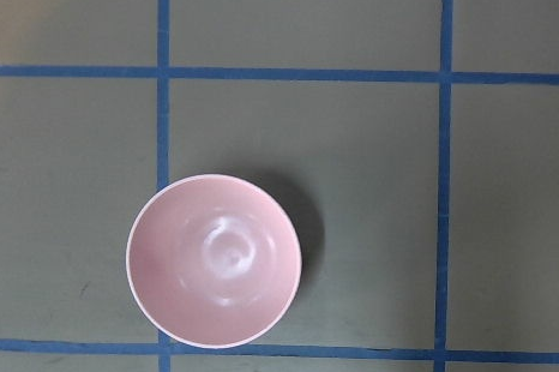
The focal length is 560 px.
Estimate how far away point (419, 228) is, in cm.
47.7
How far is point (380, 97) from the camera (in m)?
0.472
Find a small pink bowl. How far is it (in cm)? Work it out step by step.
Pixel: (211, 253)
Opposite edges: (126, 261), (300, 261)
Apparent size = 300 − 126 = 174 px
Physical size ≈ 13.5 cm
Depth = focal length × physical size ÷ apparent size = 560 × 13.5 ÷ 174 = 43.4 cm
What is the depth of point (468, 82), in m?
0.470
